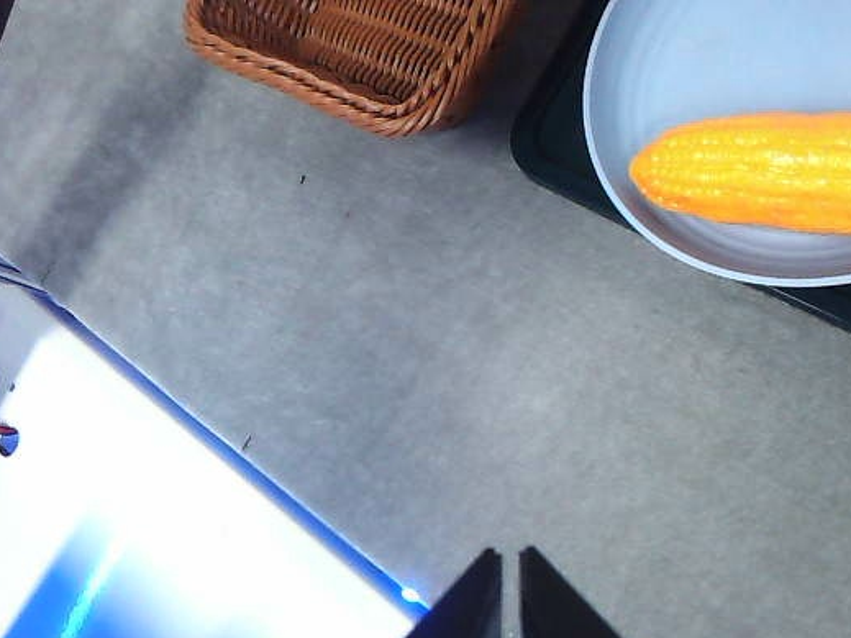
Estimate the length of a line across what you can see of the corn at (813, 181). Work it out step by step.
Real span ≈ 4.4 cm
Edge pixels: (811, 229), (818, 113)
Span in the image = √((818 - 811)² + (229 - 113)²) = 116 px
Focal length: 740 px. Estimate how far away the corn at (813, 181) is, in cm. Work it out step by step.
Distance = focal length × real span / span in the image = 740 × 4.4 / 116 = 28.1 cm
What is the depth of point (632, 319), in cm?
34.6
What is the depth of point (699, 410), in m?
0.325
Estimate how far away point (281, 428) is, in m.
0.410
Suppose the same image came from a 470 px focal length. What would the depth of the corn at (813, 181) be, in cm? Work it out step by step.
Distance = focal length × real span / span in the image = 470 × 4.4 / 116 = 17.8 cm
